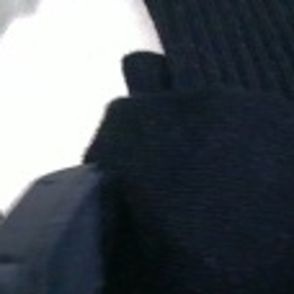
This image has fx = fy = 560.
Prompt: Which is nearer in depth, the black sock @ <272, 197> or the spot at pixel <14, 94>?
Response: black sock @ <272, 197>

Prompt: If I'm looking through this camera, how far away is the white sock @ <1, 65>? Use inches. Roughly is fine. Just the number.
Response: 6

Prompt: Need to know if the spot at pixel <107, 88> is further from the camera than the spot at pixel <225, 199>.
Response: Yes.

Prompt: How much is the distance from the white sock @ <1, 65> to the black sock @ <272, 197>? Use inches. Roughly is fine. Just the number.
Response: 4

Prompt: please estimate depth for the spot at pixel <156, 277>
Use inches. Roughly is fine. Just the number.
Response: 4

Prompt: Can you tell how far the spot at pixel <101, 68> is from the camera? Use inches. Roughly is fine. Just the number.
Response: 6

